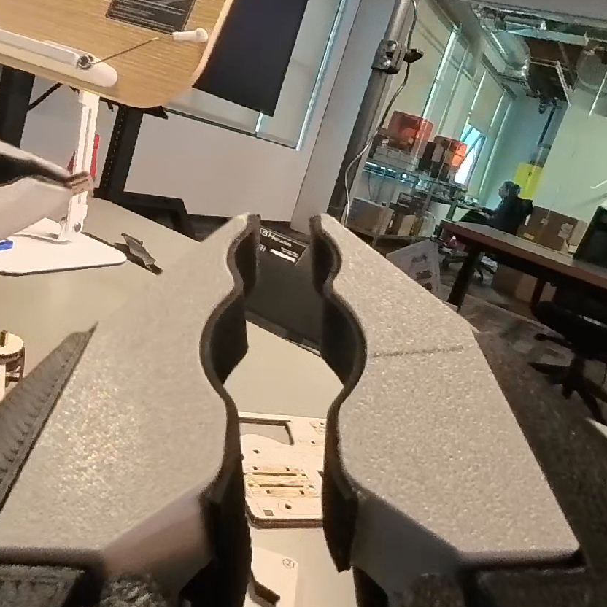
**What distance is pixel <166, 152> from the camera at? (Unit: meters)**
4.033 m, roughly.

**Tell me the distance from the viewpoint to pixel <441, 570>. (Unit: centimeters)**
It's 6.6 cm away.

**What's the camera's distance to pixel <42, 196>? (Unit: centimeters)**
I'd estimate 22.7 cm.

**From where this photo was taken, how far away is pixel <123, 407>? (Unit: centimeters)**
Close to 8.2 cm.

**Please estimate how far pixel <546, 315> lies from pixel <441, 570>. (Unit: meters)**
It's about 2.964 m.

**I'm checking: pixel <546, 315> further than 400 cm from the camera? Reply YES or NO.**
NO

